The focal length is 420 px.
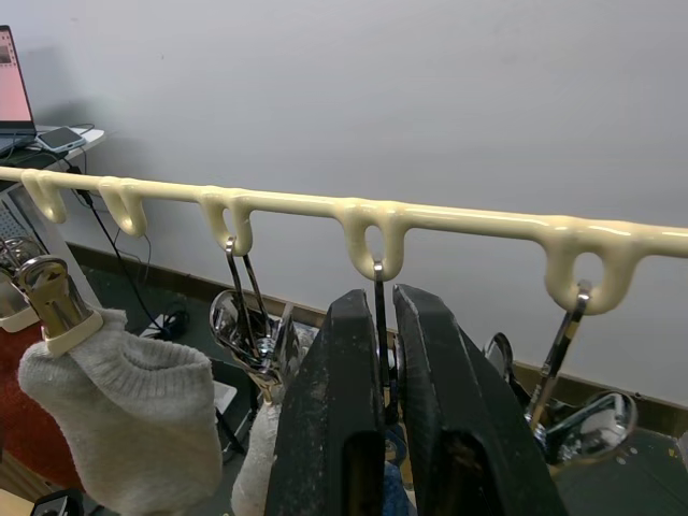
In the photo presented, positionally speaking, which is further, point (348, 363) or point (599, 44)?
point (599, 44)

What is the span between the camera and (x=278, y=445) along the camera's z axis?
0.062m

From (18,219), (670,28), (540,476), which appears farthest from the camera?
(18,219)

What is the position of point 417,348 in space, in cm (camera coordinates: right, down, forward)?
(1.3, 1.7, 7.5)

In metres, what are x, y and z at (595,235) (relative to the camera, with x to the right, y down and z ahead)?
(0.062, -0.004, 0.102)

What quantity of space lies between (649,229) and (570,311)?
2.8 cm

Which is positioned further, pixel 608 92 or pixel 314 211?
pixel 608 92

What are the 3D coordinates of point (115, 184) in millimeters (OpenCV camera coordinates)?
(-85, -26, 156)

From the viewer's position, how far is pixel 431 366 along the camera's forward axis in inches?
2.69

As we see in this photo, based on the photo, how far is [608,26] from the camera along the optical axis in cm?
57.6

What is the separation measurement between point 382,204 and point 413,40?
0.668 metres

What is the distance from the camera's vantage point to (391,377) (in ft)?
0.272

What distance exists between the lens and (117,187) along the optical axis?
15.5 centimetres

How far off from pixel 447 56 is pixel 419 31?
0.196 ft

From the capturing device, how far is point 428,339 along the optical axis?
74 millimetres

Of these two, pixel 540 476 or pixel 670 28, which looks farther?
pixel 670 28

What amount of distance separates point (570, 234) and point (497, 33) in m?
0.652

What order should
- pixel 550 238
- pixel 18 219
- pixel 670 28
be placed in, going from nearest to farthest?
1. pixel 550 238
2. pixel 670 28
3. pixel 18 219

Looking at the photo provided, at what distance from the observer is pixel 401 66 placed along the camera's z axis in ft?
2.342

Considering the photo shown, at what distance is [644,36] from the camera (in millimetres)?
567

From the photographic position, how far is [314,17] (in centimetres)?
72.3

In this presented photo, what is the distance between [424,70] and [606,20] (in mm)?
263
